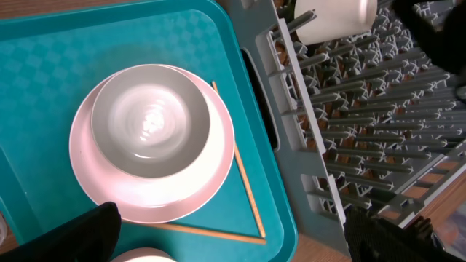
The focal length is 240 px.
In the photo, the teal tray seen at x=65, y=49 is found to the left of the gripper.
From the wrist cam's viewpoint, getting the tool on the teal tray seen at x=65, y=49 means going up.
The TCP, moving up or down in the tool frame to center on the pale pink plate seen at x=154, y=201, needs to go 13.2 cm down.
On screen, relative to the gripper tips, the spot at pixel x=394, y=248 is lower.
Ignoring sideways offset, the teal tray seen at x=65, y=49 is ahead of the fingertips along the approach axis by 20.0 cm.
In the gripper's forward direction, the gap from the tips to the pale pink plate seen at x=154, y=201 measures 15.1 cm.
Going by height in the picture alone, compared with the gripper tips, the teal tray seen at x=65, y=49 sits higher.
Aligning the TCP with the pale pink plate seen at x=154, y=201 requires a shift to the left.
